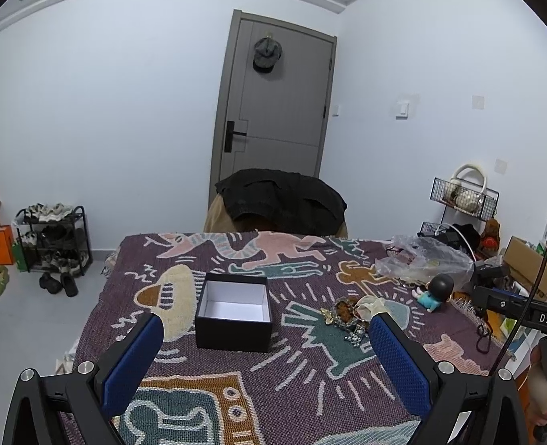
How much larger is the depth of the grey door at column 279, row 120 than that of the spot at column 379, row 421? Use meters. Return JSON. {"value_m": 1.60}
In this picture, how far from the camera is the patterned blanket at column 287, row 396? Use meters. Return JSON. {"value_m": 0.25}
How far is it from the patterned blanket at column 287, row 396 over to the grey door at column 279, row 120? Use meters. Return JSON. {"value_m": 1.86}
Now find how far the spot at column 182, row 174 is from the spot at column 248, row 145. Use meters. Return JSON. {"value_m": 0.54}
